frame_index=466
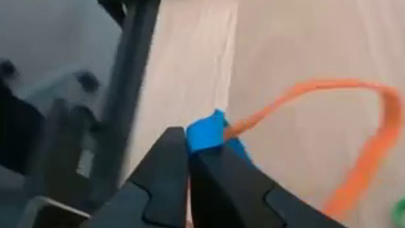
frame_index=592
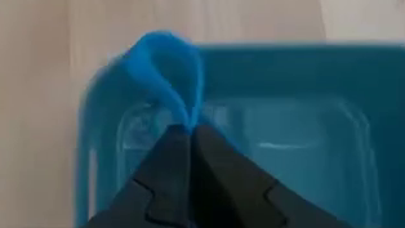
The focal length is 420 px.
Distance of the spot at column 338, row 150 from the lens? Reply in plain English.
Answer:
23 centimeters.
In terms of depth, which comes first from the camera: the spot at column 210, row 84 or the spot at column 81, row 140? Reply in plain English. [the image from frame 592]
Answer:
Looks like the spot at column 81, row 140.
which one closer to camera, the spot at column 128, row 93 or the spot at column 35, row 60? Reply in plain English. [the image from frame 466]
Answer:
The spot at column 128, row 93 sits closer.
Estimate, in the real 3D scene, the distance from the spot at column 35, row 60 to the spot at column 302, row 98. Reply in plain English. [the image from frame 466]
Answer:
Around 139 centimeters.
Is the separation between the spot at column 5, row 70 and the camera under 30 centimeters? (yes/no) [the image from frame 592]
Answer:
yes
